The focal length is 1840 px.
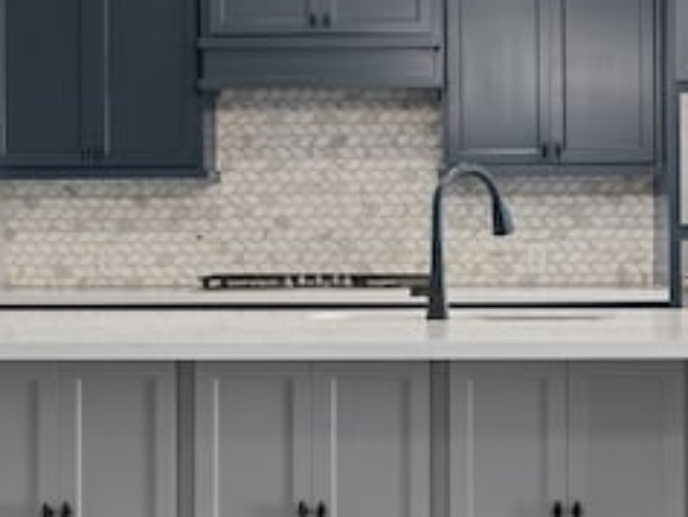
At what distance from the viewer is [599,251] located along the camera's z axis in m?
6.71

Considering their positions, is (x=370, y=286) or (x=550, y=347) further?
(x=370, y=286)

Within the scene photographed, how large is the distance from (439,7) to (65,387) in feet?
9.18

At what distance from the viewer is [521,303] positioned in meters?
6.13

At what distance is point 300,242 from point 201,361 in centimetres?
288

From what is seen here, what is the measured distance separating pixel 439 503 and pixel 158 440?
0.62m

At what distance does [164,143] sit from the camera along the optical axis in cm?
657

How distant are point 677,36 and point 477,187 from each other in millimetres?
954

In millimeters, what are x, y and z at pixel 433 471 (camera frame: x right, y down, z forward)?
(194, 458, 3962)

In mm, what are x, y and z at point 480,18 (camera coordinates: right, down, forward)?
(475, -835, 6373)

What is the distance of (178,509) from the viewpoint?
4.01 metres

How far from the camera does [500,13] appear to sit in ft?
20.9

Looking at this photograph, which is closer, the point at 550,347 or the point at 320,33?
the point at 550,347

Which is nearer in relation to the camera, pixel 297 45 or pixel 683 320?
pixel 683 320

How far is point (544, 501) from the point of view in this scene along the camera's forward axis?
12.9 feet

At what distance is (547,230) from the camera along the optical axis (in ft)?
22.0

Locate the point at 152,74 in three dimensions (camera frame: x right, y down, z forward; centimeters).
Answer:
(-67, -65, 656)

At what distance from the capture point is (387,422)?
3.96 meters

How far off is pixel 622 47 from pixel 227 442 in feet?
9.43

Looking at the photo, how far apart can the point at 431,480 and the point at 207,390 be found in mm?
516

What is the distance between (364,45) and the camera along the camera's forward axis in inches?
253
